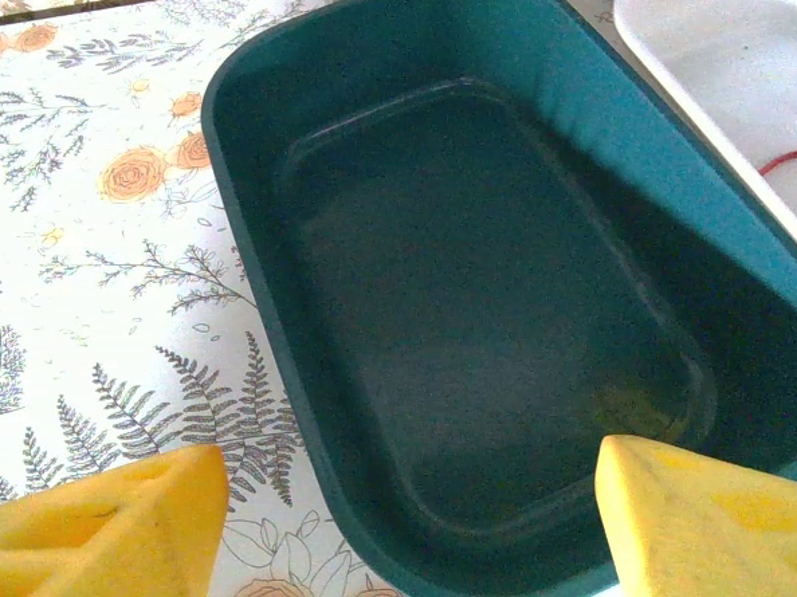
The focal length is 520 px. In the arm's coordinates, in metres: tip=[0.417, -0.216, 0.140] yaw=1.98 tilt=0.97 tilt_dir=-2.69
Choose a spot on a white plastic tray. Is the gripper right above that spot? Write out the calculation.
White plastic tray: at (725, 27)
Spot straight below the gripper: (429, 520)
Offset right in the picture ~ 0.170 m
Offset up in the picture ~ 0.238 m
Picture right, in the arm's axes = (cos(yaw), sin(yaw)) = (cos(1.98), sin(1.98)) = (-0.398, 0.917)
Picture up, in the arm's axes = (-sin(yaw), cos(yaw)) = (-0.917, -0.398)
Move = offset right * picture right + offset up * picture up = 0.170 * (-0.398, 0.917) + 0.238 * (-0.917, -0.398) = (-0.286, 0.061) m
Target = tip + move = (0.417, -0.216) + (-0.286, 0.061) = (0.131, -0.155) m
Length of the move = sqrt((-0.286)**2 + 0.061**2) = 0.292 m
Lined up (within 0.02 m)? 0.292 >= 0.02, so no
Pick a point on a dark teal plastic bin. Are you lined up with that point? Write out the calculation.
Dark teal plastic bin: at (507, 268)
Spot straight below the gripper: (429, 520)
Offset right in the picture ~ 0.040 m
Offset up in the picture ~ 0.104 m
Picture right, in the arm's axes = (cos(yaw), sin(yaw)) = (cos(1.98), sin(1.98)) = (-0.398, 0.917)
Picture up, in the arm's axes = (-sin(yaw), cos(yaw)) = (-0.917, -0.398)
Move = offset right * picture right + offset up * picture up = 0.040 * (-0.398, 0.917) + 0.104 * (-0.917, -0.398) = (-0.111, -0.005) m
Target = tip + move = (0.417, -0.216) + (-0.111, -0.005) = (0.306, -0.221) m
Length of the move = sqrt((-0.111)**2 + (-0.005)**2) = 0.111 m
Lined up (within 0.02 m)? 0.111 >= 0.02, so no
